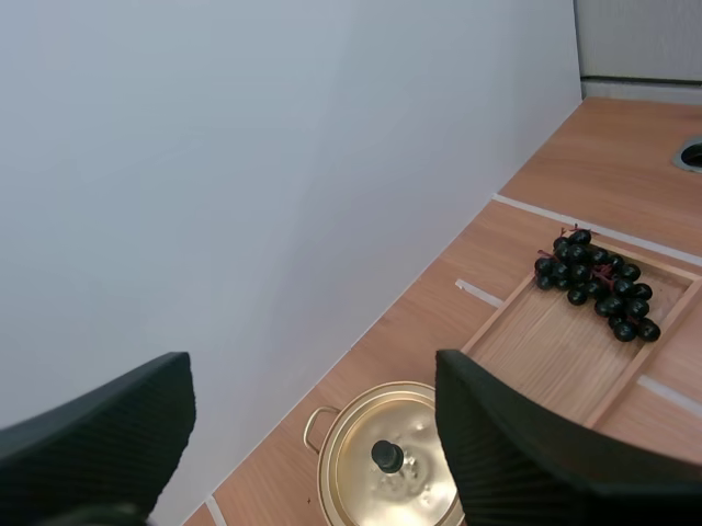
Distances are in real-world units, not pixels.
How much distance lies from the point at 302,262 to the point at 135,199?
19.7 centimetres

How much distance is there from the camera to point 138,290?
0.402 meters

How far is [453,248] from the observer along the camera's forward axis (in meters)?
0.659

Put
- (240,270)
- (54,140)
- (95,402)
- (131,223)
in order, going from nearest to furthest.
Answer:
1. (95,402)
2. (54,140)
3. (131,223)
4. (240,270)

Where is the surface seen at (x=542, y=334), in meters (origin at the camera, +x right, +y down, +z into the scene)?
(0.217, 0.086, 0.503)

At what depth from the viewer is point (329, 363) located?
2.000ft

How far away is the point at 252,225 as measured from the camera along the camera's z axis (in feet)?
1.476

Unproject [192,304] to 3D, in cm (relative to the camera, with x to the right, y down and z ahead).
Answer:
(-17.3, 4.4, 44.3)

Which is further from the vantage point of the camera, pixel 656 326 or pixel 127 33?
pixel 656 326

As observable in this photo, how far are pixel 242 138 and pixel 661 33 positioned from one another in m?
0.628

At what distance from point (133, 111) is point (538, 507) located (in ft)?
1.256

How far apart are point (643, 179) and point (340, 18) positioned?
0.464m

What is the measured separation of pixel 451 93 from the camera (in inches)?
21.64

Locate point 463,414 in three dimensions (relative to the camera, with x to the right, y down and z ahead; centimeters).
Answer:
(2.3, 3.3, 9.2)

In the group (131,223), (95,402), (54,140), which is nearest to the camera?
(95,402)

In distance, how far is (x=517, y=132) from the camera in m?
0.665

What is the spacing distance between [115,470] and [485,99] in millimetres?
620

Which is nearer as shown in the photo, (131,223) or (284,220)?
(131,223)

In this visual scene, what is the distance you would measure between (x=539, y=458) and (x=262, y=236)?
1.393 feet

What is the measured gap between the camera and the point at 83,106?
0.320 meters

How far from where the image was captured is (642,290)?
17.99 inches

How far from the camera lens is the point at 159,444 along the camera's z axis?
3.86 inches

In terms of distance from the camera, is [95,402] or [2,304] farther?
[2,304]
